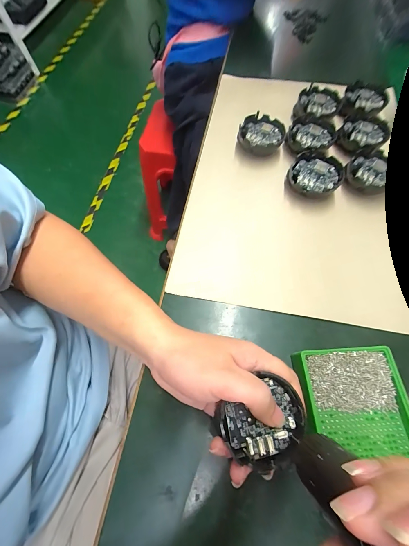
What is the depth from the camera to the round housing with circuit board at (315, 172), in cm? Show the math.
Edge pixels: (286, 175), (343, 174)
Actual span across the line of sight: about 8.3 cm
Span in pixels = sqrt((343 - 286)^2 + (175 - 174)^2) = 57 px
Focal length: about 240 px
Depth = focal length * actual span / span in pixels = 240 * 8.3 / 57 = 34.9 cm
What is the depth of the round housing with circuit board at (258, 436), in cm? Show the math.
Edge pixels: (230, 453), (299, 396)
Actual span across the line of sight: about 7.5 cm
Span in pixels = sqrt((299 - 230)^2 + (453 - 396)^2) = 89 px
Depth = focal length * actual span / span in pixels = 240 * 7.5 / 89 = 20.2 cm
